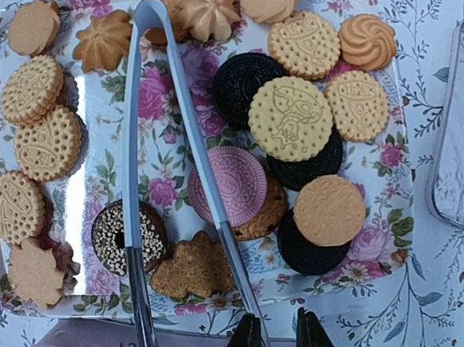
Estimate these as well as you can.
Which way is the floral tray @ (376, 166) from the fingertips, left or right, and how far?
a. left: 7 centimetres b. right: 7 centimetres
b
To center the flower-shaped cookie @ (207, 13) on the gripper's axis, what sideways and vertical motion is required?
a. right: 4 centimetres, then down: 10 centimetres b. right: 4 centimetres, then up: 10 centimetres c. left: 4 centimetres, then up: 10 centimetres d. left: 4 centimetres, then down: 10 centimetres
c
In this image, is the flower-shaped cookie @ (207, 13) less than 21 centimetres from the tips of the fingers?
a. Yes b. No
a
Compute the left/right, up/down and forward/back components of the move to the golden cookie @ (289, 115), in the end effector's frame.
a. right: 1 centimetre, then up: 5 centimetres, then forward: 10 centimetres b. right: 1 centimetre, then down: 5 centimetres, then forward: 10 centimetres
a
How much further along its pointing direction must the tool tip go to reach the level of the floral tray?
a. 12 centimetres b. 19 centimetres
a
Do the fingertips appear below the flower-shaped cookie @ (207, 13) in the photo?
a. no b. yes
b
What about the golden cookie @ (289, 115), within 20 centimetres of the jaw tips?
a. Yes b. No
a
